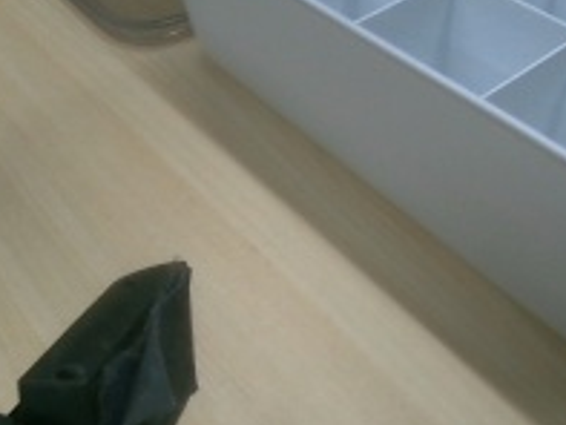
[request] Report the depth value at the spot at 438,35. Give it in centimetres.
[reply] 26.9
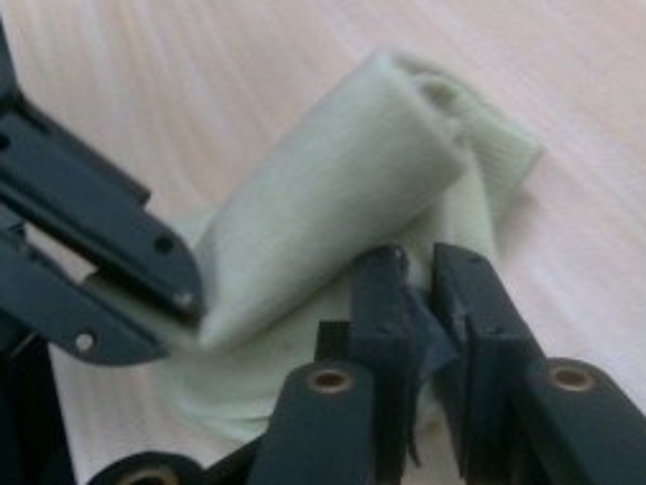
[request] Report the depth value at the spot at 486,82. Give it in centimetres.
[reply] 15.8
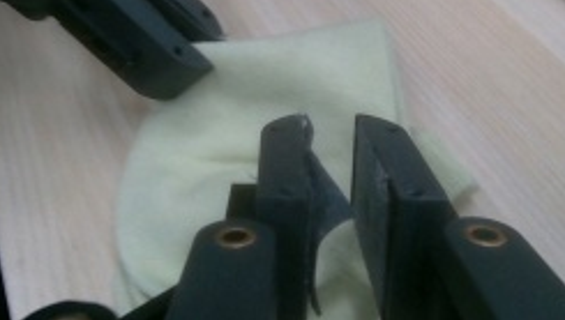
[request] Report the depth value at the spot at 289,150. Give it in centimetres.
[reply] 8.2
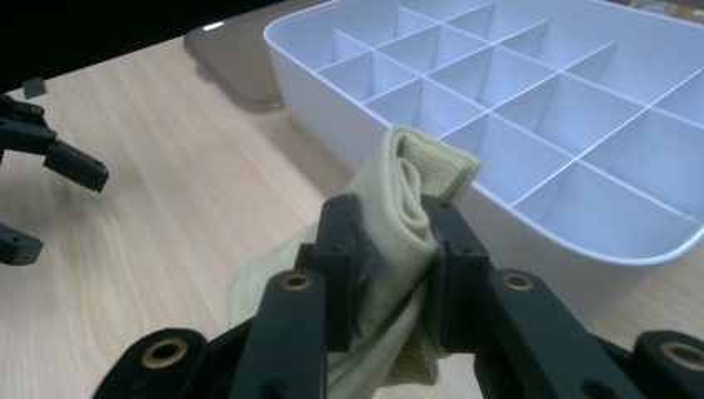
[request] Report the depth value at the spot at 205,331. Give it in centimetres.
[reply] 20.7
